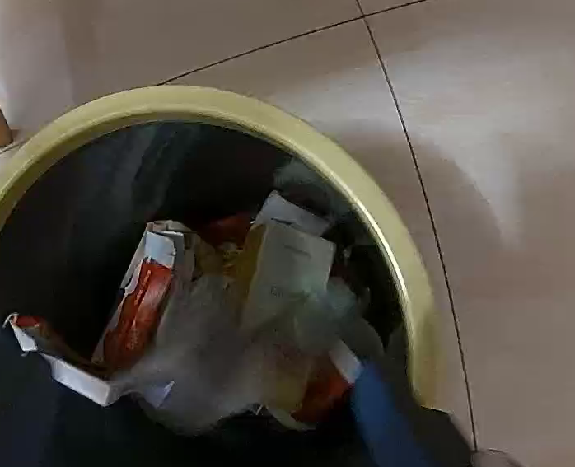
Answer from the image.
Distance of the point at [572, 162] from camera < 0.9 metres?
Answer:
yes
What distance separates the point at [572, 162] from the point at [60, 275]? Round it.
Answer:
0.41 metres
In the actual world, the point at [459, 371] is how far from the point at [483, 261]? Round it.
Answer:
0.09 metres
